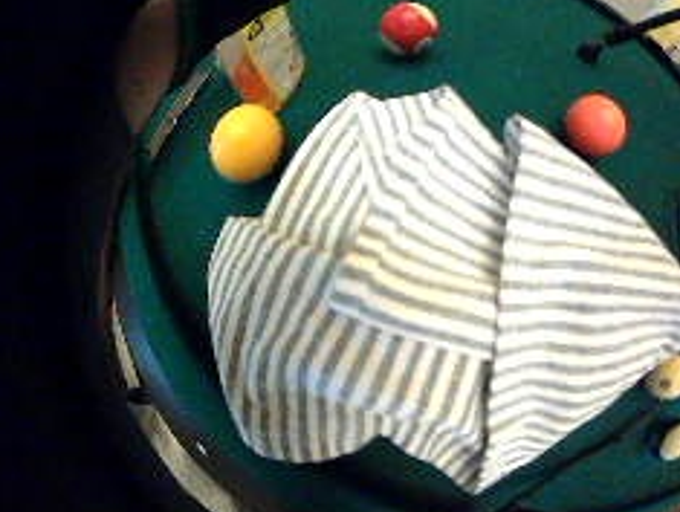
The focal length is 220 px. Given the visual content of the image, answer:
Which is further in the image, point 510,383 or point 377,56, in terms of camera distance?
point 377,56

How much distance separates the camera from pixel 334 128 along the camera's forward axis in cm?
14.8

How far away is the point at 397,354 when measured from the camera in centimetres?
9.9

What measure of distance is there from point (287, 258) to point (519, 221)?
4.96 inches

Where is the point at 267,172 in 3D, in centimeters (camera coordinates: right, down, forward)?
(-5.7, -6.1, 16.1)

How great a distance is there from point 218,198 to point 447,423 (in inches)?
9.95

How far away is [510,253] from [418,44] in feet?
0.66

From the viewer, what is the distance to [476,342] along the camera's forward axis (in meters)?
0.09

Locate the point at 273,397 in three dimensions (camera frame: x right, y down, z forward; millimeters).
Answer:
(-46, 86, 124)

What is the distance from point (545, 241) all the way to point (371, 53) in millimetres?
256

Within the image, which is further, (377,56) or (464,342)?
(377,56)

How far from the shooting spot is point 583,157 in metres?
0.10

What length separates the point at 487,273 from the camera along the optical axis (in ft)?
0.33

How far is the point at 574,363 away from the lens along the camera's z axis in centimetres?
6.5

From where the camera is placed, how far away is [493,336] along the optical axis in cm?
8.3

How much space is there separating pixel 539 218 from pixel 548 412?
0.12 meters

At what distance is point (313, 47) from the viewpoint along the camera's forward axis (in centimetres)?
21.5

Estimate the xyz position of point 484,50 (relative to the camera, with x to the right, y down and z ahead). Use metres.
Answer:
(0.141, -0.235, 0.141)

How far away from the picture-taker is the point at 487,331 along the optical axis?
8.2 centimetres

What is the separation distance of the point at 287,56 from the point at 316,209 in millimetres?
162

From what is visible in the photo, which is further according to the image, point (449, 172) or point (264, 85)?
point (264, 85)
